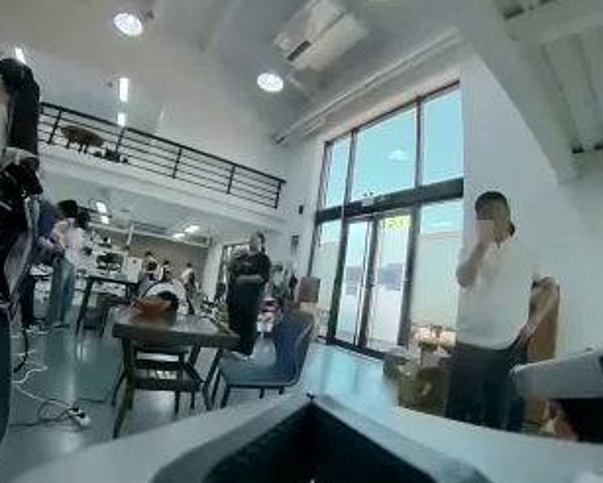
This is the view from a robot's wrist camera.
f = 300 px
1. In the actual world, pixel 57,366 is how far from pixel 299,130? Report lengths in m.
approx 5.809 metres
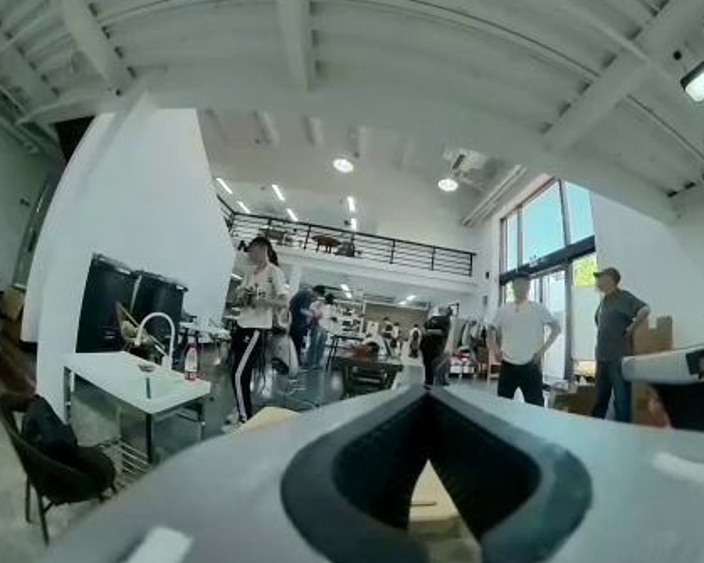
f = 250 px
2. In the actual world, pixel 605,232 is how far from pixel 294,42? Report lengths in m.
approx 4.010 metres
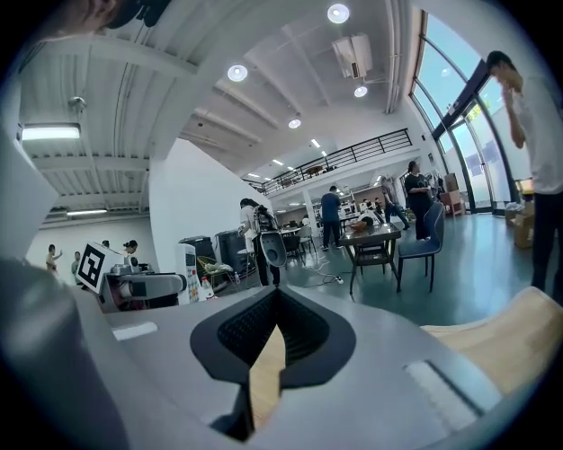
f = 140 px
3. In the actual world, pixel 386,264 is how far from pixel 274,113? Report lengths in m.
approx 6.723 metres
